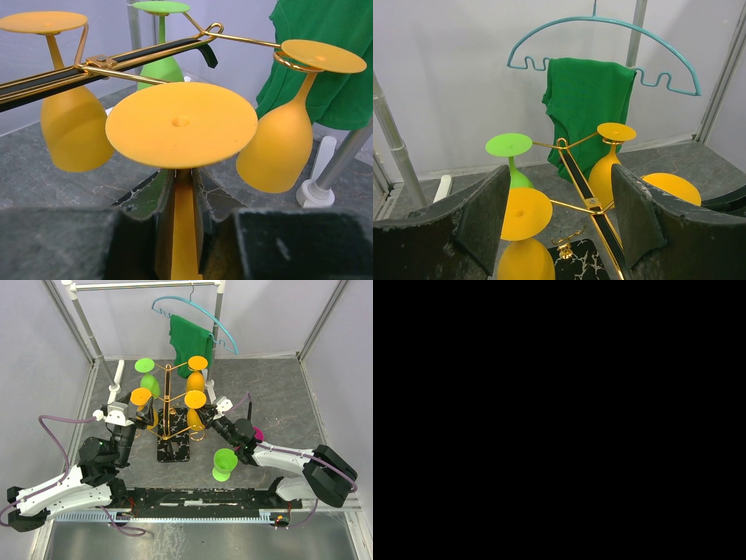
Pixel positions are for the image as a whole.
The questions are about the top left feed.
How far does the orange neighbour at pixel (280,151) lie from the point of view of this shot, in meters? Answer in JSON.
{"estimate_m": 0.253}
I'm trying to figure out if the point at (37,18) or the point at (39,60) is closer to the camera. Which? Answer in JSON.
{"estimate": "point at (37,18)"}
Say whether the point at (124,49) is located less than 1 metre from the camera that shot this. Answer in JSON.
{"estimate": true}
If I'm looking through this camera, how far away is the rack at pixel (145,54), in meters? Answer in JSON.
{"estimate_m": 0.200}
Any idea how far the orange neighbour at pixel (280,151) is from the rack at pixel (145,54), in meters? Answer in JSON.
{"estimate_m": 0.175}
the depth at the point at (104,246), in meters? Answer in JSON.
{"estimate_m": 0.031}
